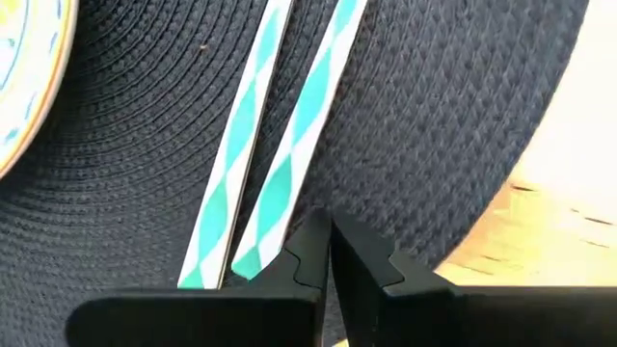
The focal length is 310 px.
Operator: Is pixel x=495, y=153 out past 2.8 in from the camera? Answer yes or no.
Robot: Yes.
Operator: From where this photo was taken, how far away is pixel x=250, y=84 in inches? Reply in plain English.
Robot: The depth of pixel x=250, y=84 is 4.6 in.
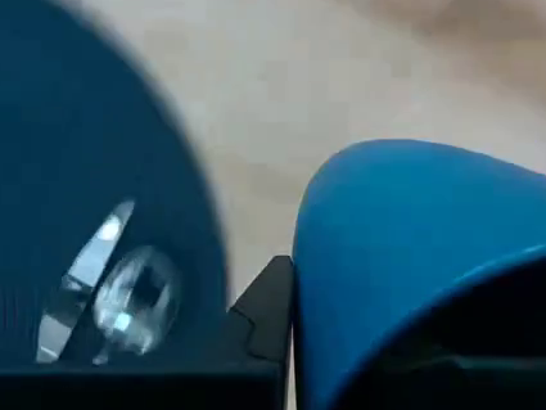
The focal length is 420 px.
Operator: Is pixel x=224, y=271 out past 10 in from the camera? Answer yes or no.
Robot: No.
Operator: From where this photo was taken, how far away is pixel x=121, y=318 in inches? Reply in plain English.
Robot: The depth of pixel x=121, y=318 is 8.8 in.
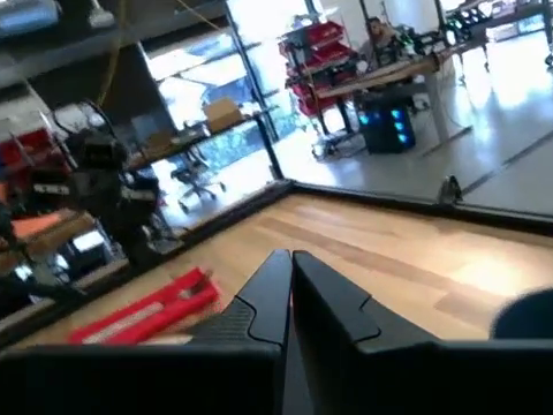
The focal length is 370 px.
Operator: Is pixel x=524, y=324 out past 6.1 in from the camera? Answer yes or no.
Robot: Yes.
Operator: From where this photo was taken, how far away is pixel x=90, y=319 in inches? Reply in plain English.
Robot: The depth of pixel x=90, y=319 is 24.8 in.
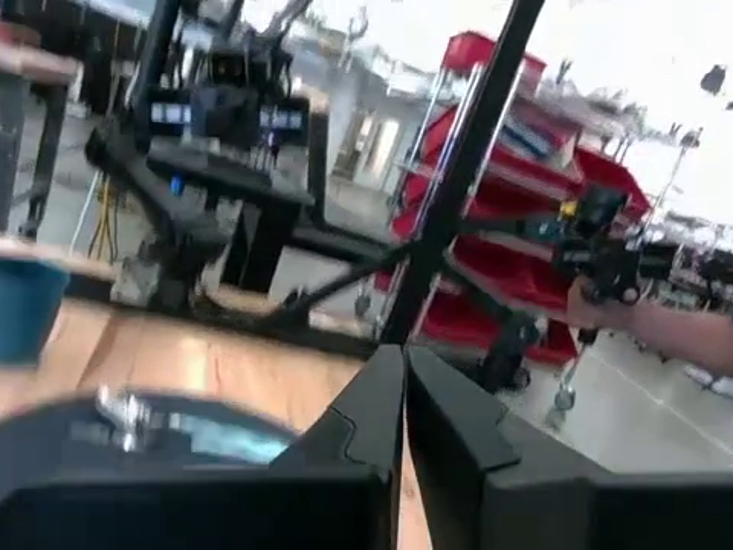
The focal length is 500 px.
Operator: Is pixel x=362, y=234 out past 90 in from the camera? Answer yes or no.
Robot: No.
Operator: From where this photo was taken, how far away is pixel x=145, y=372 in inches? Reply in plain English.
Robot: The depth of pixel x=145, y=372 is 23.9 in.
